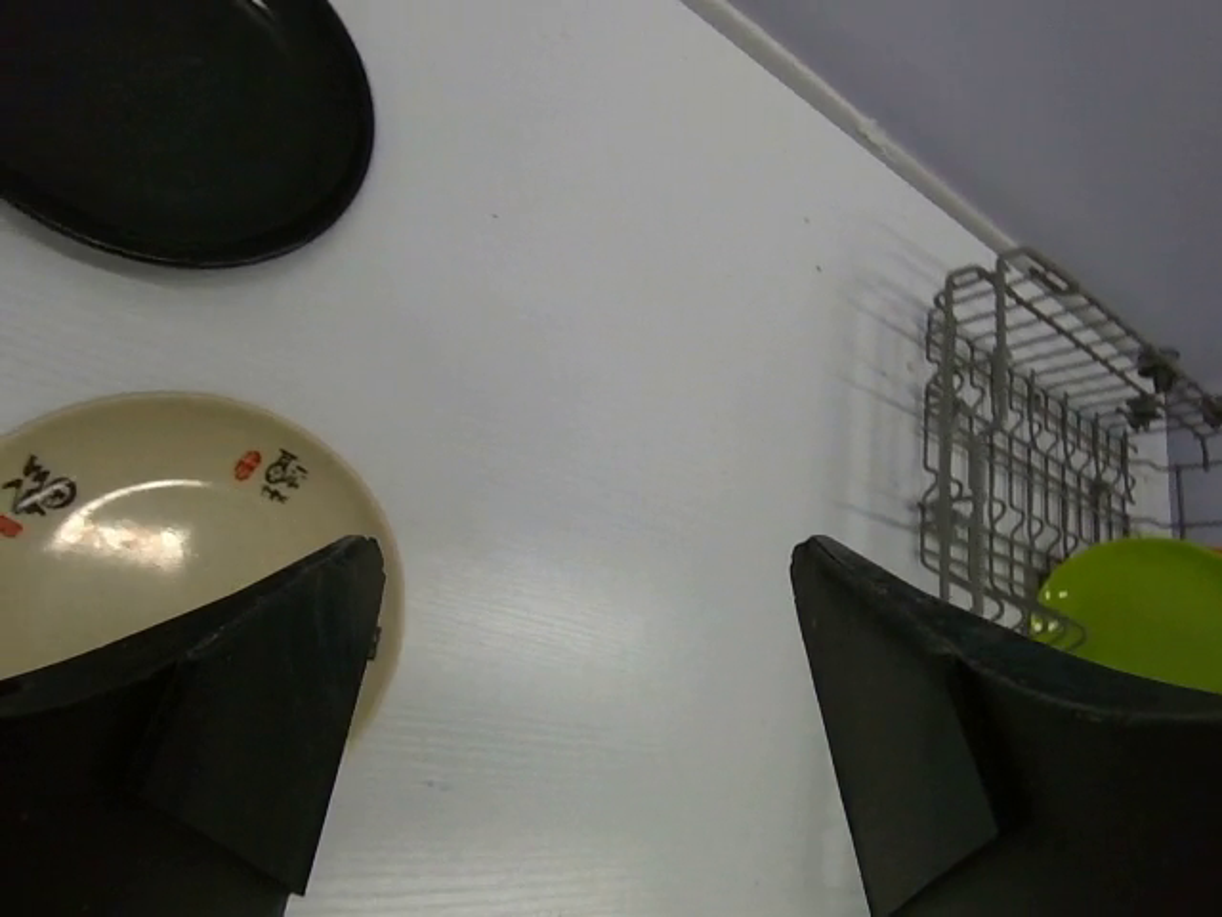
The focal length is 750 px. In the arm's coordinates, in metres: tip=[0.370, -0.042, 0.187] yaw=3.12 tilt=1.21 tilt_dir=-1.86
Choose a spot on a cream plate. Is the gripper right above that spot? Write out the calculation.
Cream plate: at (149, 505)
Going straight down, the gripper lands at: (345, 599)
Gap right in the image: about -0.071 m
Gap up in the image: about 0.028 m
Image right, in the arm's axes = (cos(yaw), sin(yaw)) = (cos(3.12), sin(3.12)) = (-1.000, 0.022)
Image up, in the arm's axes = (-sin(yaw), cos(yaw)) = (-0.022, -1.000)
Move = gap right * image right + gap up * image up = -0.071 * (-1.000, 0.022) + 0.028 * (-0.022, -1.000) = (0.070, -0.030) m
New position = tip + move = (0.370, -0.042) + (0.070, -0.030) = (0.440, -0.072) m
Length of the move = sqrt(0.070^2 + (-0.030)^2) = 0.076 m
Lined up (within 0.02 m)? 0.076 >= 0.02, so no
